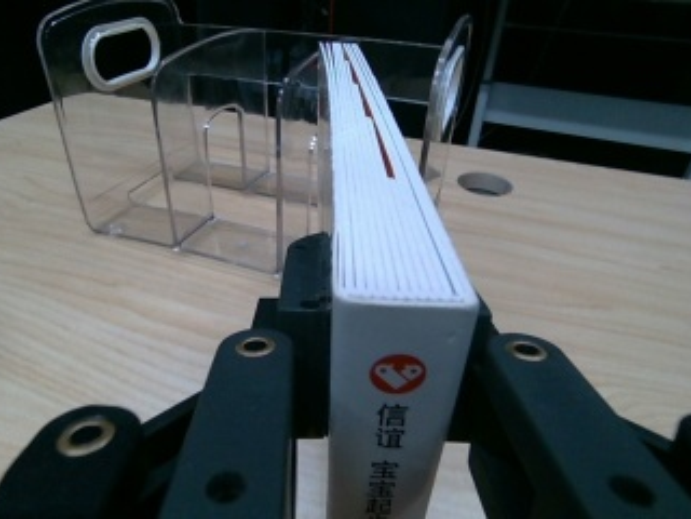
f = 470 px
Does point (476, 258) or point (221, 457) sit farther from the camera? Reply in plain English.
My answer is point (476, 258).

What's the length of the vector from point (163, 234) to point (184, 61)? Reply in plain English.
Around 12.4 centimetres.

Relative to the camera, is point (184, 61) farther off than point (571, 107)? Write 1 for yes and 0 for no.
0

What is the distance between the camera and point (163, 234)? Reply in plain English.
Point (163, 234) sits about 34.1 centimetres away.

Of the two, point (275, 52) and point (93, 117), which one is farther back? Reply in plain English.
Probably point (275, 52).

